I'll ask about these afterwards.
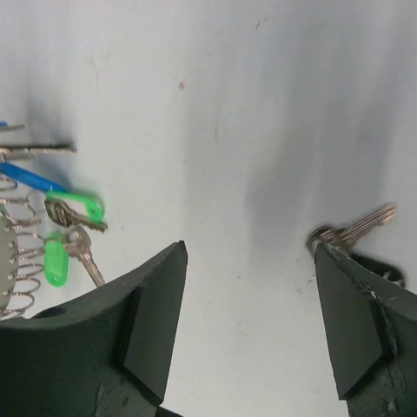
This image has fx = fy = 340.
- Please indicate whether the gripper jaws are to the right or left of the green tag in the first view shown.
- right
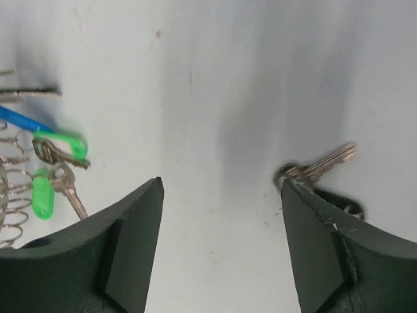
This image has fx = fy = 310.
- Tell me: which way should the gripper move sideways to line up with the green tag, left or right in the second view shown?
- left
